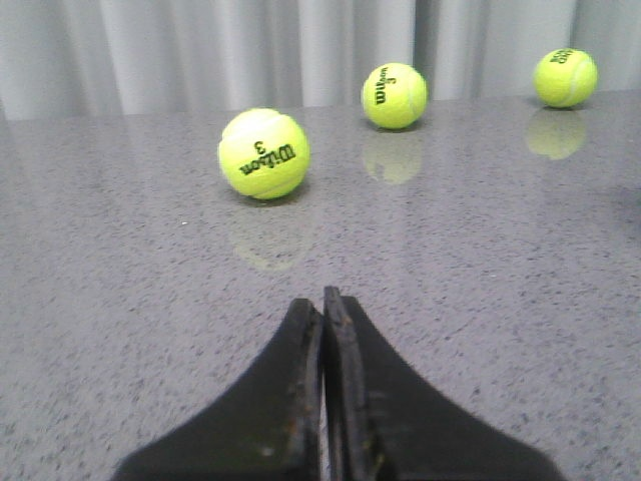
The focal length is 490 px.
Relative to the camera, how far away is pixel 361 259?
0.29 m

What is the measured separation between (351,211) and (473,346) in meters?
0.15

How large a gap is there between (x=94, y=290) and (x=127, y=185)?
0.15 m

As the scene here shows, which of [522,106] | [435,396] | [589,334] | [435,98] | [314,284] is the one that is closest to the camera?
[435,396]

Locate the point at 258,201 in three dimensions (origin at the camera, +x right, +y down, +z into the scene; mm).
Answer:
(-47, -14, 370)

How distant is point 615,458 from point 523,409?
3.3 cm

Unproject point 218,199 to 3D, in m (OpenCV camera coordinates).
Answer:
(-0.078, -0.016, 0.377)

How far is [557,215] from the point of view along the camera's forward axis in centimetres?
33.5

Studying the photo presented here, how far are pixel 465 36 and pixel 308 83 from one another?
198mm

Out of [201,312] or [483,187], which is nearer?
[201,312]

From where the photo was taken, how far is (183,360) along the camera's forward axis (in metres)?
0.22

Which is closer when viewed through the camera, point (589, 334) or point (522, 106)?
point (589, 334)

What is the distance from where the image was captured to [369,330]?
0.09 metres

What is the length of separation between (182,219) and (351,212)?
118 mm

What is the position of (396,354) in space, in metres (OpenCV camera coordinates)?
(0.013, 0.023, 0.084)

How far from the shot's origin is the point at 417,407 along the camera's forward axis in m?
0.07

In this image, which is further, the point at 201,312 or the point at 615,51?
the point at 615,51

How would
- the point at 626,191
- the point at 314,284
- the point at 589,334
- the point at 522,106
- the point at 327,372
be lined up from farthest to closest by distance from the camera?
1. the point at 522,106
2. the point at 626,191
3. the point at 314,284
4. the point at 589,334
5. the point at 327,372

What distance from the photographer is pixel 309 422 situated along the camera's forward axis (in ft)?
0.26

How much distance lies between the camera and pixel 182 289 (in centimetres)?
26.9

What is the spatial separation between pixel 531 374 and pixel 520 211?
0.16 metres

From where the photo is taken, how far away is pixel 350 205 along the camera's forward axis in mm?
359

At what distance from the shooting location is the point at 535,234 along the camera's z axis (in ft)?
1.02
